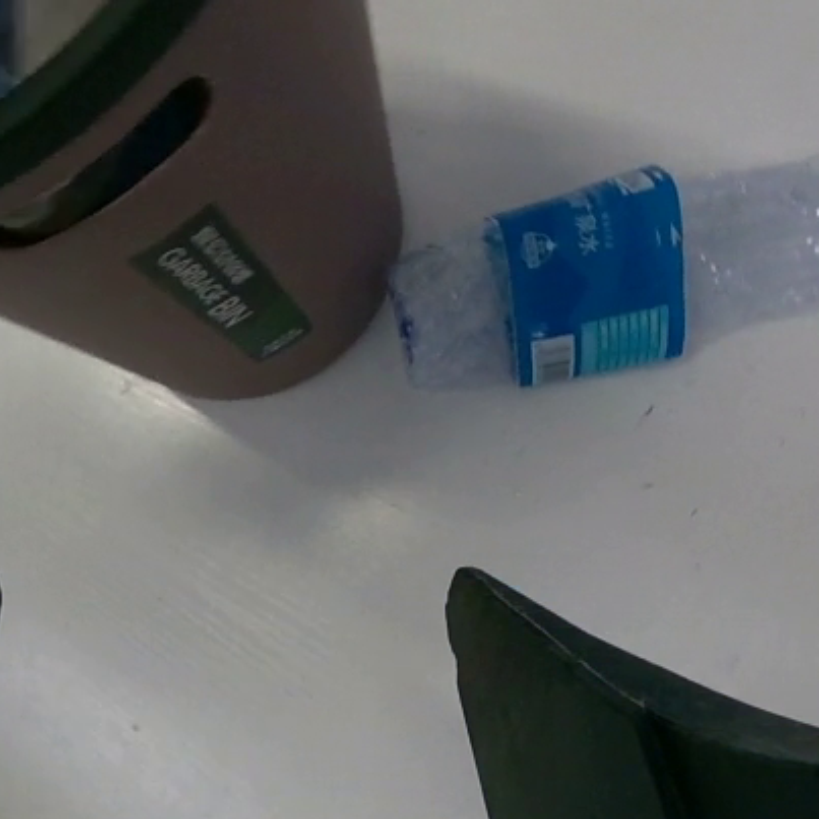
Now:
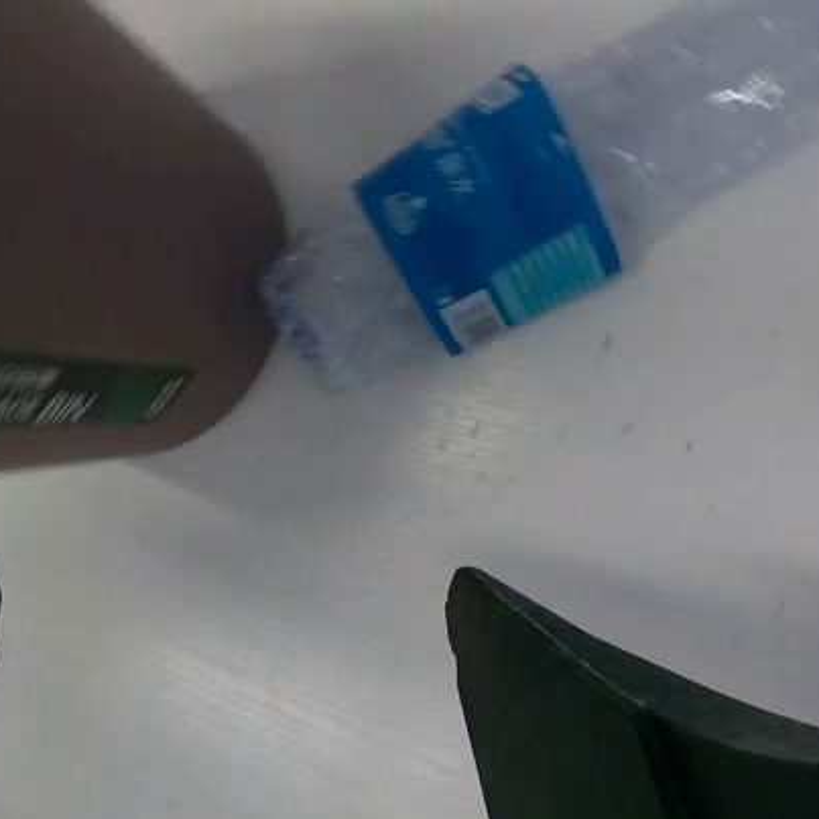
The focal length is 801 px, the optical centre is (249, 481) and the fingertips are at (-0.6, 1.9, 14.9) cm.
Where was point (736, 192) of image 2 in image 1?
[781, 323]
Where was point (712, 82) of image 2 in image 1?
[799, 228]
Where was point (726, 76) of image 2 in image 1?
[810, 227]
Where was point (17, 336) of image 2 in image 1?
[254, 230]
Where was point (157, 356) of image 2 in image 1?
[303, 300]
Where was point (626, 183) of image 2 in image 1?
[705, 287]
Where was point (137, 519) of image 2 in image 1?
[181, 455]
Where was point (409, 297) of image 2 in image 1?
[506, 323]
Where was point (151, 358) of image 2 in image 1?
[300, 300]
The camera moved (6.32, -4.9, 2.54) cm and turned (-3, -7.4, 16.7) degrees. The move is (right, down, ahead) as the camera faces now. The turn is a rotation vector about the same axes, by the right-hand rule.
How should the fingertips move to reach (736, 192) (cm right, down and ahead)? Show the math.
In image 1: (781, 323)
Lens distortion: small
Corrected for the turn = (781, 323) rotated by (3, 7.4, -16.7) degrees = (869, 81)
Disparity in x = 869 - 736 = 133 px
Pixels from centre = 869 - 249 = 620 px
Depth = (focal length * move right - pixels from centre * move ahead) / disparity = (801 * 6.32 - 620 * 2.54) / 133 = (5062.32 - 1574.8) / 133 = 3487.52 / 133 = 26.2 cm
Right of the camera ≈ 16.2 cm
Down from the camera ≈ -9.6 cm
From the fingertips = (right, down, depth) - fingertips = (16.2, -9.6, 26.2) - (-0.6, 1.9, 14.9) = (16.8, -11.5, 11.3) cm
Between the fingers? no
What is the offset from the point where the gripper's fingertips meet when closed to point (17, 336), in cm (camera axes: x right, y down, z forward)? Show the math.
In image 1: (254, 230)
Lens distortion: small
Corrected for the turn = (254, 230) rotated by (3, 7.4, -16.7) degrees = (277, 177)
Disparity in x = 277 - 17 = 260 px
Pixels from centre = 277 - 249 = 28 px
Depth = (focal length * move right - pixels from centre * move ahead) / disparity = (801 * 6.32 - 28 * 2.54) / 260 = (5062.32 - 71.12) / 260 = 4991.2 / 260 = 19.2 cm
Right of the camera = (x - centre x) * depth / focal length = (17 - 249) * 19.2 / 801 = -5.6 cm
Down from the camera = (y - centre y) * depth / focal length = (336 - 481) * 19.2 / 801 = -3.5 cm
From the fingertips = (right, down, depth) - fingertips = (-5.6, -3.5, 19.2) - (-0.6, 1.9, 14.9) = (-5.0, -5.4, 4.3) cm
Between the fingers? no
